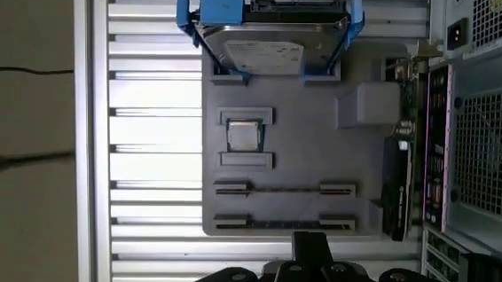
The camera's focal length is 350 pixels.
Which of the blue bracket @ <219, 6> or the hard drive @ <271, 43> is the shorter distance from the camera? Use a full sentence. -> Comparing how far the blue bracket @ <219, 6> and the hard drive @ <271, 43> are from the camera, the nearer is the blue bracket.
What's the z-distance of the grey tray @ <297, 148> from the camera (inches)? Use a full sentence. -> The distance from the camera to the grey tray @ <297, 148> is 14.6 inches.
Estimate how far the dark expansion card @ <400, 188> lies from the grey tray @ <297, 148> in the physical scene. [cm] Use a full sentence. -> The grey tray @ <297, 148> and the dark expansion card @ <400, 188> are 11.5 centimeters apart.
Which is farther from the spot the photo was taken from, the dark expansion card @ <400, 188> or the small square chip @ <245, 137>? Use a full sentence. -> Of the two, the dark expansion card @ <400, 188> and the small square chip @ <245, 137>, the farther is the small square chip.
